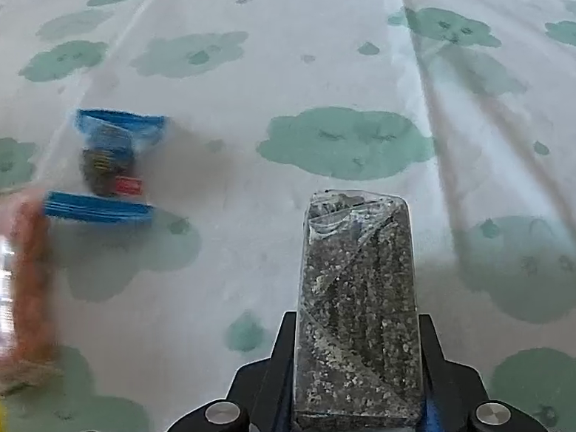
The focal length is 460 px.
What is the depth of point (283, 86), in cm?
21.1
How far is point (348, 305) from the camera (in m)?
0.097
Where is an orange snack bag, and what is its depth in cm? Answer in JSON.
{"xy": [2, 292], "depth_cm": 11.5}
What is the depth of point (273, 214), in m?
0.163
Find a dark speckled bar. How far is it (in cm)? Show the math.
Location: (357, 307)
Edge pixels: (296, 316), (417, 310)
Span in pixels = sqrt((417 - 296)^2 + (316 - 310)^2) = 121 px
Actual span ≈ 2.6 cm
Distance from the camera = focal length * actual span / span in pixels = 460 * 2.6 / 121 = 9.9 cm
